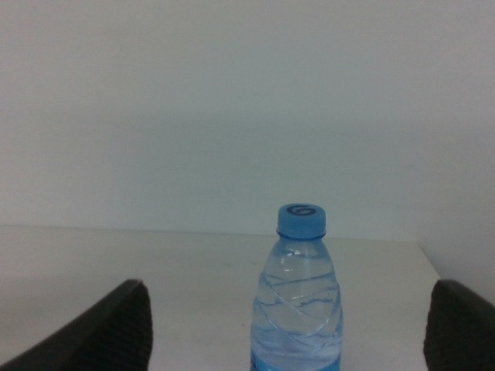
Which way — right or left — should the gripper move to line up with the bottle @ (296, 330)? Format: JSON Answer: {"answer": "right"}
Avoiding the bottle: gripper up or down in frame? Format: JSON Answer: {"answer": "up"}
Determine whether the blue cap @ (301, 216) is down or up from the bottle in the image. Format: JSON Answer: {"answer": "up"}
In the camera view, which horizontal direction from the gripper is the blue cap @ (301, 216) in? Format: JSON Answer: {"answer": "right"}
